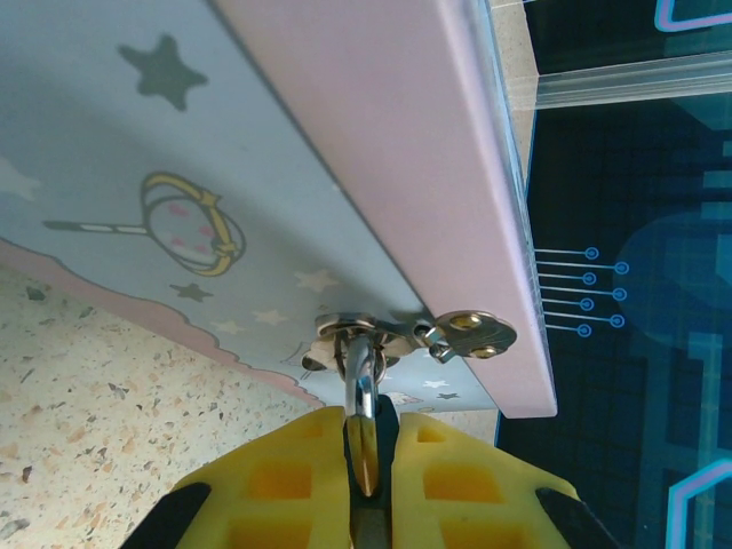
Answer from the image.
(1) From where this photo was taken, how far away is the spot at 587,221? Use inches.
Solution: Approximately 25.2 inches.
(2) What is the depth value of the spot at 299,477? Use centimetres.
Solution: Close to 6.8 centimetres.
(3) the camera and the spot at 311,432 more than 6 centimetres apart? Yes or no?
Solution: Yes.
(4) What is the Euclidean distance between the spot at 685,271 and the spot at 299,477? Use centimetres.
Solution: Roughly 66.0 centimetres in a straight line.
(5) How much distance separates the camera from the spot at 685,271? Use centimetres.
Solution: Its depth is about 57.2 centimetres.
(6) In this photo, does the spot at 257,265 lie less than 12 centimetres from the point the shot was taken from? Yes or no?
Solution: Yes.
